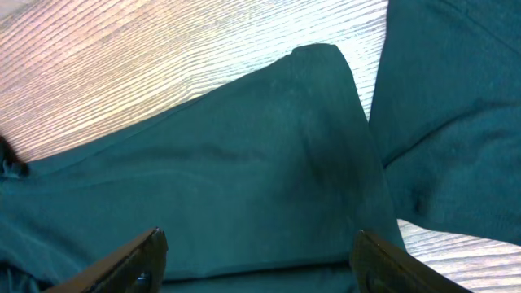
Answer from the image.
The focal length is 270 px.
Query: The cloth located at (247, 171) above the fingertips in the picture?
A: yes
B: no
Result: A
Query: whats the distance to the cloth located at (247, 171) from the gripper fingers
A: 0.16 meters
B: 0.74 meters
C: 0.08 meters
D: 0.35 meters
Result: A
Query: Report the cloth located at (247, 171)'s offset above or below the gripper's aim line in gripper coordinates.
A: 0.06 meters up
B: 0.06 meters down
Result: B
